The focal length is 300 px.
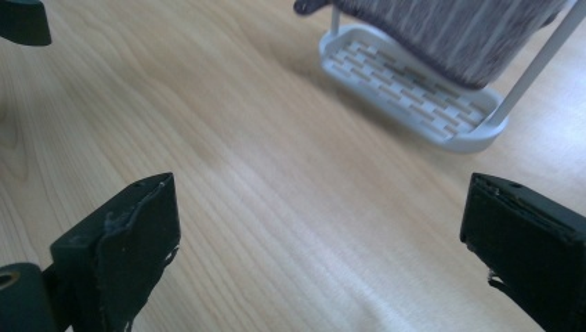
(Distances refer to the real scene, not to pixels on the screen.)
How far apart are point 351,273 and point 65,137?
0.812ft

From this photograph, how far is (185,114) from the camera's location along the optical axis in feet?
0.831

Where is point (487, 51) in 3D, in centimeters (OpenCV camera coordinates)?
(10.5, -6.1, 16.0)

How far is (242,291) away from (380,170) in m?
0.121

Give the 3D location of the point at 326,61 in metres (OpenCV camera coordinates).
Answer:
(0.031, -0.094, 0.272)

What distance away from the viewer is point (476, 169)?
0.688 feet

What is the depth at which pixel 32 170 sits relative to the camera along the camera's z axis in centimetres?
22.9

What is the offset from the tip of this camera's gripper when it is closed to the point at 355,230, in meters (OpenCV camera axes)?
(0.031, 0.034, 0.077)

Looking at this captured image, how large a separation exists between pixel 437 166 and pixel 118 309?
20.8 centimetres

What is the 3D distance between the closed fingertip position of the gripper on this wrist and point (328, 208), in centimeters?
9.0

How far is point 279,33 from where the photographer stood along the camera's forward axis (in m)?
0.310

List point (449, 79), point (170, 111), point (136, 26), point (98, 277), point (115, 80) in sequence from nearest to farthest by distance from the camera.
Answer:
point (98, 277), point (449, 79), point (170, 111), point (115, 80), point (136, 26)

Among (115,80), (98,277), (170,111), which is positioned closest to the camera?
(98,277)

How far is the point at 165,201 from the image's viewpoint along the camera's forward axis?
3.14 inches

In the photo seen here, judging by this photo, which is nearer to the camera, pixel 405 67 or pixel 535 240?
pixel 535 240

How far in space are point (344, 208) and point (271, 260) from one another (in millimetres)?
58

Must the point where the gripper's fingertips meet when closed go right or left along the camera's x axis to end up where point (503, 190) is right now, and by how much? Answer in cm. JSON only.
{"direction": "right", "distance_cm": 4.5}

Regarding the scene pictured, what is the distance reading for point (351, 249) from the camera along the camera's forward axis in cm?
18.3

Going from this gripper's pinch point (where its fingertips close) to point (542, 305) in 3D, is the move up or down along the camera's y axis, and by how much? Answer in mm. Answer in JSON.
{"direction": "down", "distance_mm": 24}

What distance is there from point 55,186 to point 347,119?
225 millimetres

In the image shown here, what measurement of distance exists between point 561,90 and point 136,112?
0.358m

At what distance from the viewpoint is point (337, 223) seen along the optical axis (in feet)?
0.633

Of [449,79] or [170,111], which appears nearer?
[449,79]

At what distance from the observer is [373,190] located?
204 mm

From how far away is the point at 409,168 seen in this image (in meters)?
0.213

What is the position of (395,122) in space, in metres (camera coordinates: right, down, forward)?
(0.082, -0.034, 0.237)

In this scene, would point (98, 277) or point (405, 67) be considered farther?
point (405, 67)
